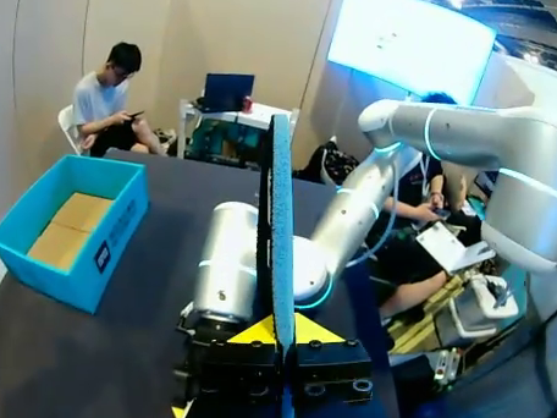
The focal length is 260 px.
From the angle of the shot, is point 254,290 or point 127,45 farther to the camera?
point 127,45

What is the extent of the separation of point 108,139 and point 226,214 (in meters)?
1.46

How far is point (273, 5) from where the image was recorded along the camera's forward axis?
1.64 meters

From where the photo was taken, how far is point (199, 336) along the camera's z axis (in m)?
0.33

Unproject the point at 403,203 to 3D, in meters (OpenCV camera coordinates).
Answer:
(0.659, -0.032, 1.251)

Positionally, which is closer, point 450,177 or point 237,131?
point 450,177

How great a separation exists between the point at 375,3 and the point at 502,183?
171.2 cm

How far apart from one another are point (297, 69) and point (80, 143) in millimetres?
1730

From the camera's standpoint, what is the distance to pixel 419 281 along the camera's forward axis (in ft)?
3.53

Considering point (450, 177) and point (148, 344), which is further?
point (450, 177)

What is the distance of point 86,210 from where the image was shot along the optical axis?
60.8cm

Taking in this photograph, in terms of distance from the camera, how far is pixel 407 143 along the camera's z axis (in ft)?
1.45

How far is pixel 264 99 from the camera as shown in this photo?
211.1 centimetres

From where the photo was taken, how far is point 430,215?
1.22 metres

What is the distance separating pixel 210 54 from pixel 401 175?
2172 mm

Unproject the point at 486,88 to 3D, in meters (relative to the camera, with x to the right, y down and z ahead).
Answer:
(1.794, -1.072, 1.514)

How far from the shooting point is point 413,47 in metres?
1.21

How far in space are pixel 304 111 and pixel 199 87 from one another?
103.0 centimetres

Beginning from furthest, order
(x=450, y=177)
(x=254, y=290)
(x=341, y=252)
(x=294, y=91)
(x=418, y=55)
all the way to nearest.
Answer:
(x=294, y=91) > (x=450, y=177) > (x=418, y=55) > (x=341, y=252) > (x=254, y=290)

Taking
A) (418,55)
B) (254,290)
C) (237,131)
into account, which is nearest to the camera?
(254,290)

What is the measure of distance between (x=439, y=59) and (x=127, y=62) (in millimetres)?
1814

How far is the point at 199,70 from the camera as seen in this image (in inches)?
82.54

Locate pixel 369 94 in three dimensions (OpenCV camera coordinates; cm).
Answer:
(66.9, -85.6, 170.7)
